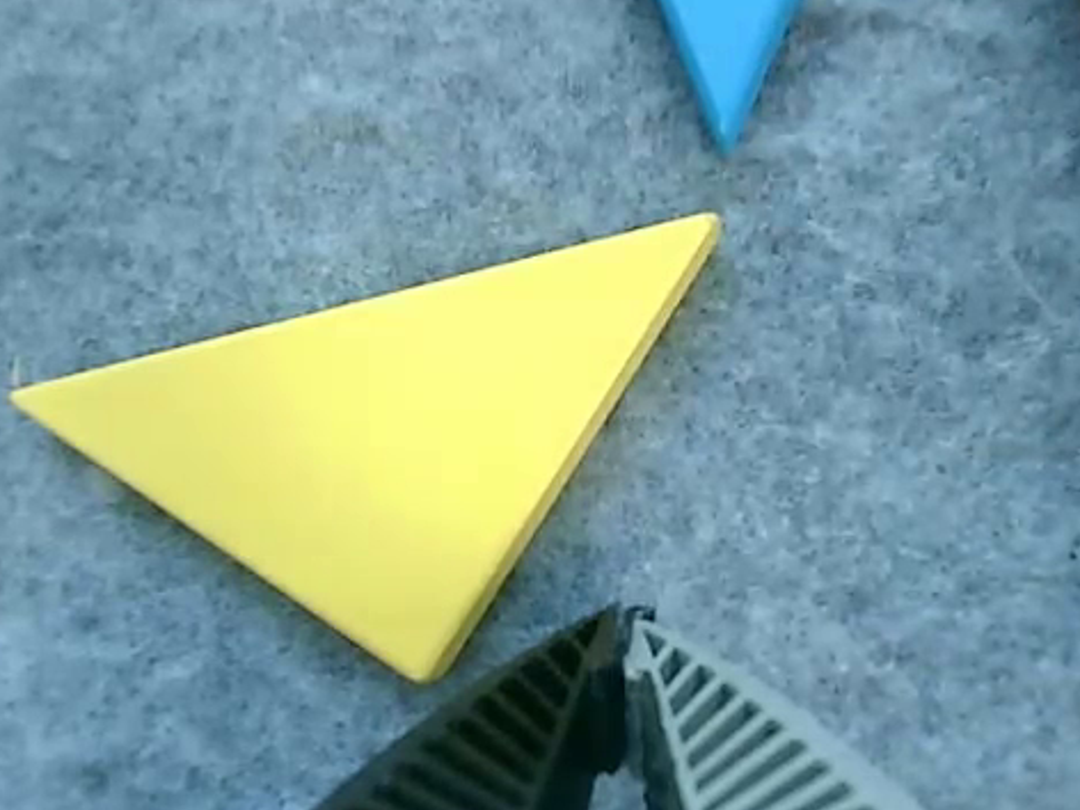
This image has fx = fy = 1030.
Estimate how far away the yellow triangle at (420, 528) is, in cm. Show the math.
Physical span: about 4.5 cm
Edge pixels: (362, 301), (454, 658)
Apparent span = sqrt((454 - 362)^2 + (658 - 301)^2) = 369 px
Depth = focal length * physical span / apparent span = 1030 * 4.5 / 369 = 12.6 cm
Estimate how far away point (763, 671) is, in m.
0.13
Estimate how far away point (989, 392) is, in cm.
12.6
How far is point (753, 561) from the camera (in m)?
0.13
